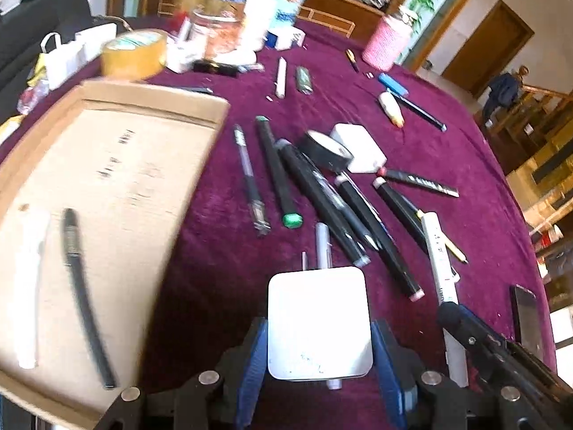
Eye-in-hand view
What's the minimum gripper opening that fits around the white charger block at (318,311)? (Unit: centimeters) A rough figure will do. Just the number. 4
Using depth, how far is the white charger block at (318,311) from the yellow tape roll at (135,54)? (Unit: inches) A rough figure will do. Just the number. 16
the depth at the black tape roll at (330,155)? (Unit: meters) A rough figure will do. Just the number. 0.26
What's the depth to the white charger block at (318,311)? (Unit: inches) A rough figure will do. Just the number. 5
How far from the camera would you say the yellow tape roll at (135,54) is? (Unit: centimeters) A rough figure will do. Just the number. 23
